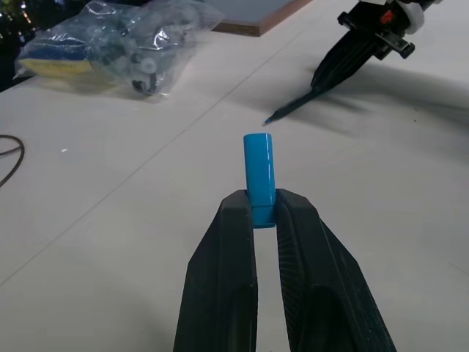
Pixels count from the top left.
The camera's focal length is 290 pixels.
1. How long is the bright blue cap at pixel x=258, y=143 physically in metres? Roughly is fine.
~0.03 metres.
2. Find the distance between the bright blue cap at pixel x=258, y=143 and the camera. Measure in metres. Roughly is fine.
~0.10 metres.
